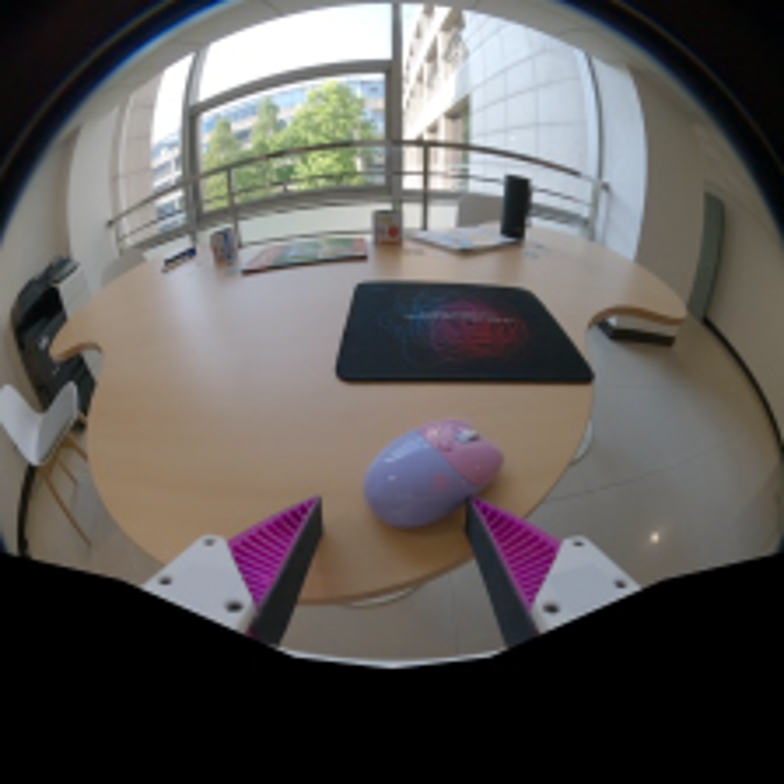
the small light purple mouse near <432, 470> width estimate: 5.3 cm.
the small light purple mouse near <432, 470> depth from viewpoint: 17.6 cm.
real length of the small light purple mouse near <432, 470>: 7.9 cm.
